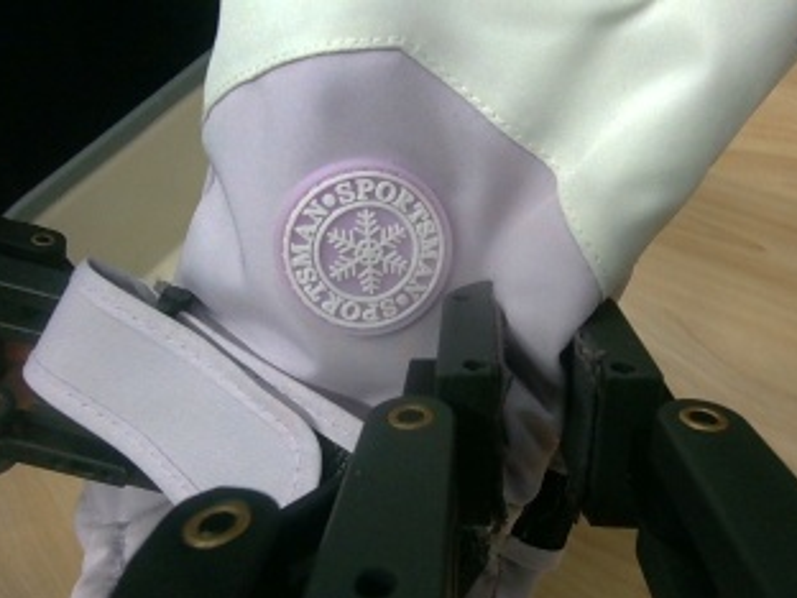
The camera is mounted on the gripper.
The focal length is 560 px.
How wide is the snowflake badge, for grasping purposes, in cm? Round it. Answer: 3 centimeters
